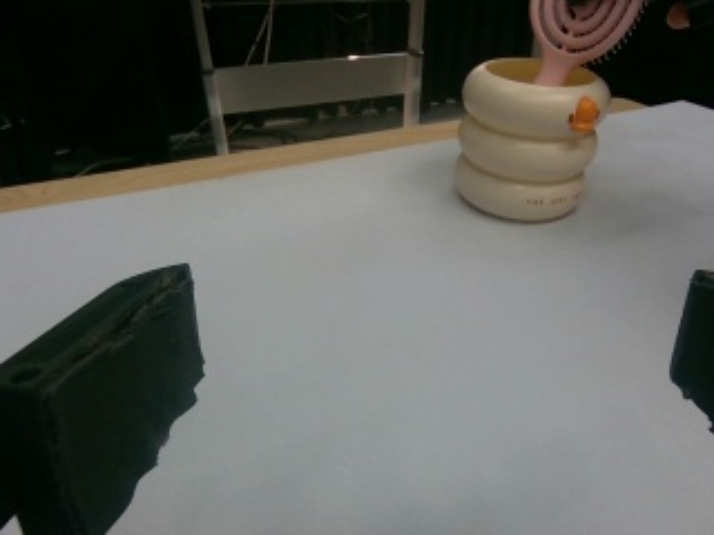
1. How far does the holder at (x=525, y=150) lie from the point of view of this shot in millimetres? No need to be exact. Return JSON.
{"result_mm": 321}
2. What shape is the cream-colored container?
It is round and looks like three puffy rings stacked on top of each other.
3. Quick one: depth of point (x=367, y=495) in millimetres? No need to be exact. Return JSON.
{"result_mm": 189}
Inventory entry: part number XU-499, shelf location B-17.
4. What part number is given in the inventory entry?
XU-499
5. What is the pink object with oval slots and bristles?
A hairbrush
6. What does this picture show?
A white tabletop seen between two dark gripper fingers, with a cream container holding a pink brush near the far edge and a metal frame in the dark background.
